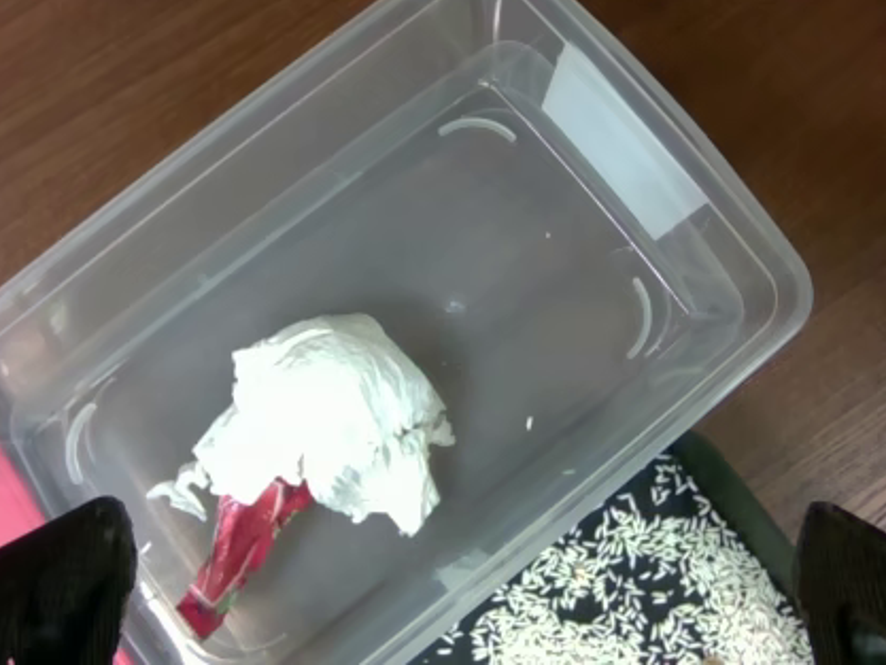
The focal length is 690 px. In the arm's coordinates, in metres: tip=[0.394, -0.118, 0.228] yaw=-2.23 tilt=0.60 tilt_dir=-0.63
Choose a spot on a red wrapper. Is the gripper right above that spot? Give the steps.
Red wrapper: pixel (249, 525)
Where the gripper would land: (472, 439)
Error right in the image ~ -0.097 m
Error up in the image ~ -0.036 m
Image right, in the arm's axes = (cos(yaw), sin(yaw)) = (cos(-2.23), sin(-2.23)) = (-0.612, -0.790)
Image up, in the arm's axes = (-sin(yaw), cos(yaw)) = (0.790, -0.612)
Move = error right * image right + error up * image up = -0.097 * (-0.612, -0.790) + (-0.036) * (0.790, -0.612) = (0.031, 0.099) m
New position = tip + move = (0.394, -0.118) + (0.031, 0.099) = (0.425, -0.019) m
Distance to move = sqrt(0.031**2 + 0.099**2) = 0.104 m
Lined up (within 0.02 m)? 0.104 >= 0.02, so no
